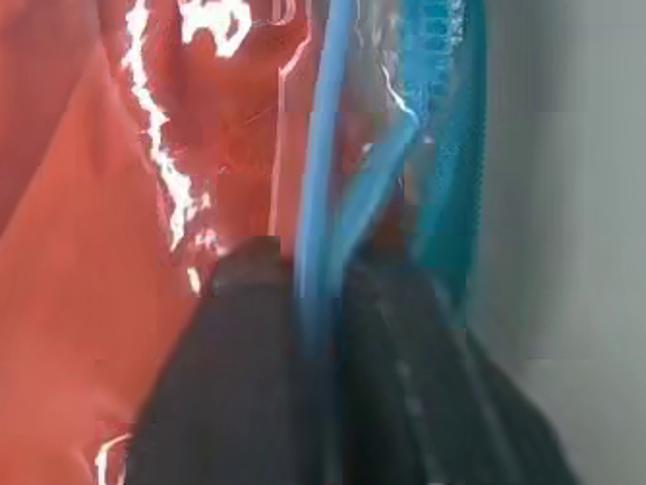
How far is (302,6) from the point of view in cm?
11.0

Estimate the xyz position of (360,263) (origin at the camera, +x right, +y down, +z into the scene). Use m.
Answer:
(0.004, 0.002, 0.080)

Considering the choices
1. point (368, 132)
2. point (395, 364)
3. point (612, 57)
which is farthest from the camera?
point (612, 57)

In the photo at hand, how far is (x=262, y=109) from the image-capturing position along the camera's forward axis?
10.7cm

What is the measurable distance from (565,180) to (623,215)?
1.0 cm

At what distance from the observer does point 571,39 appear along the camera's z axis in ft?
0.428

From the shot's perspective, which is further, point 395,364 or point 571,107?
point 571,107

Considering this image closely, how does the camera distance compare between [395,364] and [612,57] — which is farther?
[612,57]

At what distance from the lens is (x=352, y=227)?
85 millimetres

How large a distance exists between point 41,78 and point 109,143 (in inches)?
1.01

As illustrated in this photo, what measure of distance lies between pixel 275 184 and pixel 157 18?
0.040 meters

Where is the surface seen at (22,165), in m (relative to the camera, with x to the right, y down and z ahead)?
(-0.054, -0.014, 0.133)

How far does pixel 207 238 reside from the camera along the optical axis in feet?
0.347

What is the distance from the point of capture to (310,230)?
0.275ft

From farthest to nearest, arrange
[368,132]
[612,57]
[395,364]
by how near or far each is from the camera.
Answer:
[612,57] → [368,132] → [395,364]

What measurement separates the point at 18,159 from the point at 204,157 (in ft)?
0.146

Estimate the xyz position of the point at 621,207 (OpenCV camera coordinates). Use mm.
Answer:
(44, -5, 121)

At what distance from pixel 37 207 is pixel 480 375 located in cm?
8.5

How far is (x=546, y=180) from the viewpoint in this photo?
12.6 centimetres

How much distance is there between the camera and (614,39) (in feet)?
0.419

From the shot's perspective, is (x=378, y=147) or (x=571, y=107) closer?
(x=378, y=147)

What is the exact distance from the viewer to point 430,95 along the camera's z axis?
0.096 meters

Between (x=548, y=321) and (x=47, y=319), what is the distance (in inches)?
3.04
